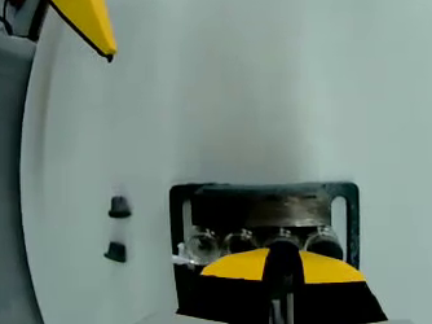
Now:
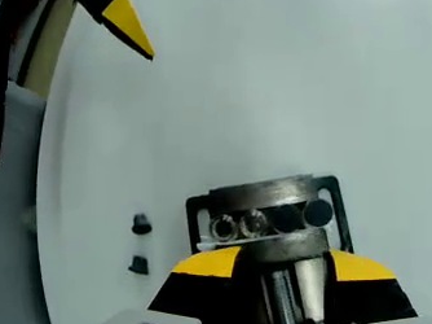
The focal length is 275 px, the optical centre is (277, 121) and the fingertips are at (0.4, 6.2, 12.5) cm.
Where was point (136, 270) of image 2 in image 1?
[112, 257]
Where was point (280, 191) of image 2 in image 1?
[284, 209]
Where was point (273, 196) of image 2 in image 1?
[273, 214]
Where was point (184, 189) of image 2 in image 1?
[171, 175]
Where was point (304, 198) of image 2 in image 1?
[313, 223]
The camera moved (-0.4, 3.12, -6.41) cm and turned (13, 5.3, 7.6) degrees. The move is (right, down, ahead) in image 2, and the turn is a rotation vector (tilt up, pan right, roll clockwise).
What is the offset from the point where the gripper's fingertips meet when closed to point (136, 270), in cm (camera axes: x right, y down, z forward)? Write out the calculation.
In image 1: (112, 257)
Lens distortion: too large to triangulate
Depth by eye ≈ 19.3 cm
Right of the camera ≈ -12.3 cm
Down from the camera ≈ 13.1 cm
From the fingertips = (right, down, depth) − fingertips = (-12.3, 13.1, 19.3) − (0.4, 6.2, 12.5) = (-12.7, 6.9, 6.8) cm
If I closed now, would that point be between the fingertips? no
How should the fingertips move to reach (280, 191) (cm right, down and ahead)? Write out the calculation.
In image 1: (284, 209)
Lens distortion: small
Corrected for the turn = (284, 209) rotated by (-13, -5.3, -7.6) degrees = (275, 284)
Shift in y = 284 − 191 = 93 px
Pixels from centre = 284 − 121 = 163 px
Depth = (focal length × move down − pixels from centre × move ahead) ÷ shift = (275 × 3.12 − 163 × (-6.41)) ÷ 93 = (858 − (-1044.83)) ÷ 93 = 1902.83 ÷ 93 = 20.5 cm
Right of the camera = (x − centre x) × depth ÷ focal length = (280 − 277) × 20.5 ÷ 275 = 0.2 cm
Down from the camera = (y − centre y) × depth ÷ focal length = (191 − 121) × 20.5 ÷ 275 = 5.2 cm
From the fingertips = (right, down, depth) − fingertips = (0.2, 5.2, 20.5) − (0.4, 6.2, 12.5) = (-0.2, -1.0, 8.0) cm
If I closed now, would that point be between the fingertips? no
